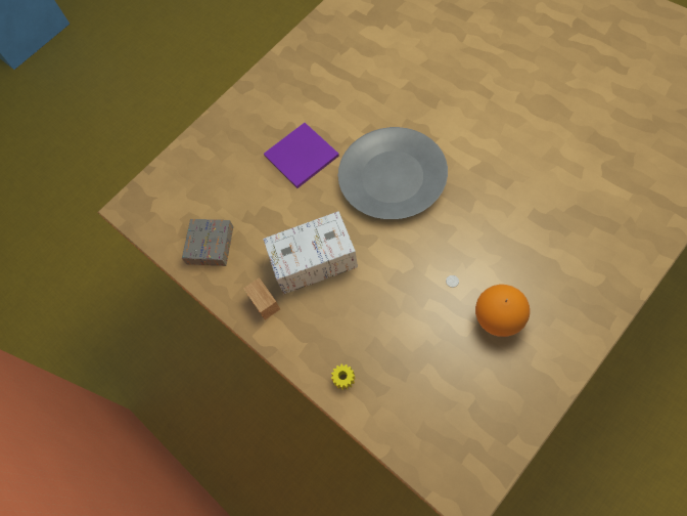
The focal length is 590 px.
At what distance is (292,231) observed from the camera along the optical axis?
96.6 cm

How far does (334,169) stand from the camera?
1086 mm

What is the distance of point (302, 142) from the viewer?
1.108 metres

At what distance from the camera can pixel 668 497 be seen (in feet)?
4.770

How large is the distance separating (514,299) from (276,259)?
368 millimetres

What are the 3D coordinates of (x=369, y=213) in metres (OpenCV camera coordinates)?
(0.044, -0.076, 1.018)

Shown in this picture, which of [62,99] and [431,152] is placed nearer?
[431,152]

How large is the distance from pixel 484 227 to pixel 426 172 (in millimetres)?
143

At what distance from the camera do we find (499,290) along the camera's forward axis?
888mm

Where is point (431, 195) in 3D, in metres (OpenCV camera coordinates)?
(0.152, -0.108, 1.026)

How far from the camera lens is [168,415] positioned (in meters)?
1.643

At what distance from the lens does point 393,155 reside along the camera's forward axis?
1082mm

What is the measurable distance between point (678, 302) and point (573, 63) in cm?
85.1

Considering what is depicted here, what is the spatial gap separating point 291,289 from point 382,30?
594 millimetres

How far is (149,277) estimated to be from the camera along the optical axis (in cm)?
183.3

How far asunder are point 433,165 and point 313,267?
29.7 centimetres

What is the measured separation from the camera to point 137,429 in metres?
1.511

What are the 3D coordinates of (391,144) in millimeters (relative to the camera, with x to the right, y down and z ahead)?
(87, -207, 1087)

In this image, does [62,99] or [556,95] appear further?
[62,99]

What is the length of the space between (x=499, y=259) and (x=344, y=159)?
1.063 feet
